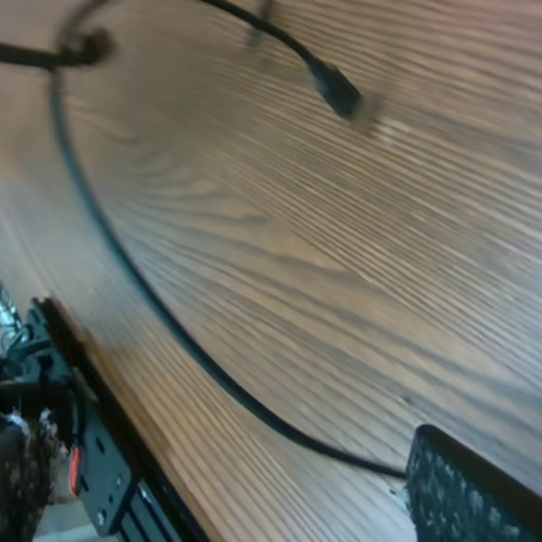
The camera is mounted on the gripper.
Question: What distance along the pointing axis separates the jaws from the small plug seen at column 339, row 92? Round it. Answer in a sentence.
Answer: In the gripper's forward direction, the gap from the tips to the small plug seen at column 339, row 92 measures 0.22 m.

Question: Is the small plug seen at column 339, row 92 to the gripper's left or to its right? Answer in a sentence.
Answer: Compared with the jaws, the small plug seen at column 339, row 92 is off to the right.

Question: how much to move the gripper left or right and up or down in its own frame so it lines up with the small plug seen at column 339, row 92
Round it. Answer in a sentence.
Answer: In gripper coordinates, pointing the fingers straight at the small plug seen at column 339, row 92 calls for a shift of 0.06 m right and 0.05 m up.

